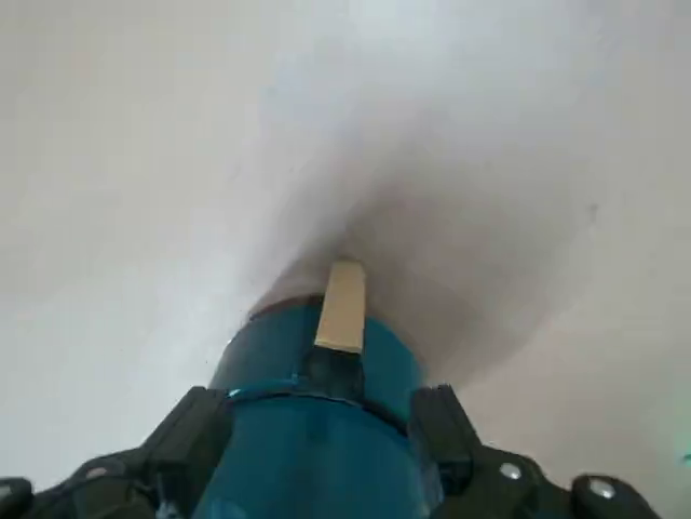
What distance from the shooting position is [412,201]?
0.40m

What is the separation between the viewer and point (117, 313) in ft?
1.52

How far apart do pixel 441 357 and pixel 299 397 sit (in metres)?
0.21

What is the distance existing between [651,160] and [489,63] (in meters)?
0.17

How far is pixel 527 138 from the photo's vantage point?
367 mm

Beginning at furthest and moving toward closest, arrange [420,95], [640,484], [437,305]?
1. [640,484]
2. [437,305]
3. [420,95]

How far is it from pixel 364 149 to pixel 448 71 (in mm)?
95

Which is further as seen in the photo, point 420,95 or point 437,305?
point 437,305

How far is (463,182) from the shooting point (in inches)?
15.17

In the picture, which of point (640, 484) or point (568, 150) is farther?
point (640, 484)

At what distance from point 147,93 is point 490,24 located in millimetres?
296

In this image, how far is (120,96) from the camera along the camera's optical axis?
1.203 ft

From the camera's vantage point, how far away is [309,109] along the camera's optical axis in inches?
14.36

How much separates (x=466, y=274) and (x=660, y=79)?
228 millimetres

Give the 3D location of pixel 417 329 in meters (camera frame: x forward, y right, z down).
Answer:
(0.455, 0.074, 0.071)

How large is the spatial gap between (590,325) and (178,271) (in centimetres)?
44.0

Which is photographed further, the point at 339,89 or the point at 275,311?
the point at 275,311

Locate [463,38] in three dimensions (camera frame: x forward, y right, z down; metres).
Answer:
(0.336, 0.093, -0.183)

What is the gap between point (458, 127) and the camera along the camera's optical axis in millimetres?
365

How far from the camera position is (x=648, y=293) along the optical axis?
424 millimetres

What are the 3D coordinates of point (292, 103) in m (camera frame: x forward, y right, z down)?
(0.363, -0.050, -0.140)

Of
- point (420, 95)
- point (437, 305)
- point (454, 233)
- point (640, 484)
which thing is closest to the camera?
point (420, 95)

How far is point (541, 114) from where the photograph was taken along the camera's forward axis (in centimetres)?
35.7
